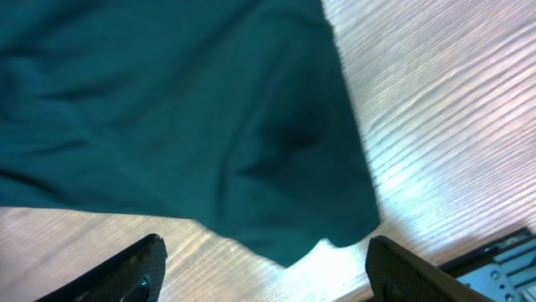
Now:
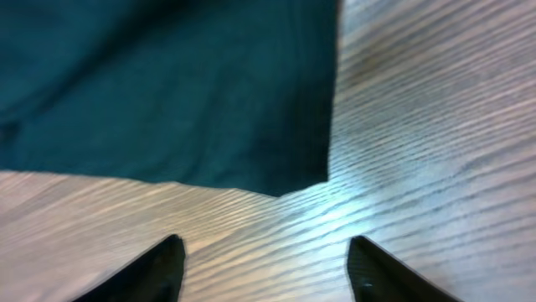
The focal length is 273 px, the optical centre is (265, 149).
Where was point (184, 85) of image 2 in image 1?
[221, 109]
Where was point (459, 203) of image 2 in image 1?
[374, 147]
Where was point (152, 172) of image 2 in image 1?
[201, 166]
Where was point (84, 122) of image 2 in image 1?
[157, 142]
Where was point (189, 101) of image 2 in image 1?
[224, 117]
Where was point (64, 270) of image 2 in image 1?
hidden
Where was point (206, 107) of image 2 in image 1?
[234, 119]
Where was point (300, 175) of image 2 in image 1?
[290, 149]
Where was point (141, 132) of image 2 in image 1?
[195, 141]
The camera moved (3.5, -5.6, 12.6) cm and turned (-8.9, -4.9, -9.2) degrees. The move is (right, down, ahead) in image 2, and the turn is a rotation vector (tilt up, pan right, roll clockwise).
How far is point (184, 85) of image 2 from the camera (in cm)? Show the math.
Same point in image 1: (221, 109)
Lens distortion: small
With the camera's turn undone = (221, 109) rotated by (8.9, 4.9, 9.2) degrees = (254, 60)
Shift in x = 254 − 184 = 70 px
Pixels from centre = 254 − 265 = -11 px
Depth = (focal length × move right − pixels from centre × move ahead) / shift = (273 × 3.5 − (-11) × 12.6) / 70 = (955.5 − (-138.6)) / 70 = 1094.1 / 70 = 15.6 cm
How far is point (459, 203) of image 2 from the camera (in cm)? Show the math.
Same point in image 1: (374, 147)
Lens distortion: small
With the camera's turn undone = (374, 147) rotated by (8.9, 4.9, 9.2) degrees = (405, 124)
Shift in y = 124 − 203 = -79 px
Pixels from centre = 124 − 149 = -25 px
Depth = (focal length × move down − pixels from centre × move ahead) / shift = (273 × (-5.6) − (-25) × 12.6) / (-79) = (-1528.8 − (-315)) / (-79) = -1213.8 / (-79) = 15.4 cm
